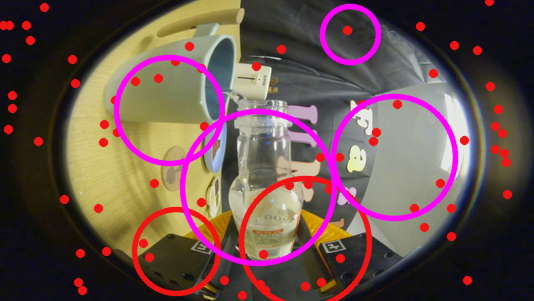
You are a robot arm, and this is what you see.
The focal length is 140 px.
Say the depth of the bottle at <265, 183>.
10 cm.
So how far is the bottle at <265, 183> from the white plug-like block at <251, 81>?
38 cm.
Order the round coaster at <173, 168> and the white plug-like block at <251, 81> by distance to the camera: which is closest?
The round coaster.
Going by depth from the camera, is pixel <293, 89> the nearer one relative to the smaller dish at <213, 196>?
No.
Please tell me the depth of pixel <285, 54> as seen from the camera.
69 cm.
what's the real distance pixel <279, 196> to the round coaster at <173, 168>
19 cm.
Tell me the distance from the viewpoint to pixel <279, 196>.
9 cm.
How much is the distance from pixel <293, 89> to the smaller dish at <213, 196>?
93 cm.
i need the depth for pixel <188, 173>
26 cm.
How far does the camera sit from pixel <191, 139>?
26 cm.
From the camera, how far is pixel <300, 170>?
92 cm.
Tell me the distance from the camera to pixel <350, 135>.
103 cm.
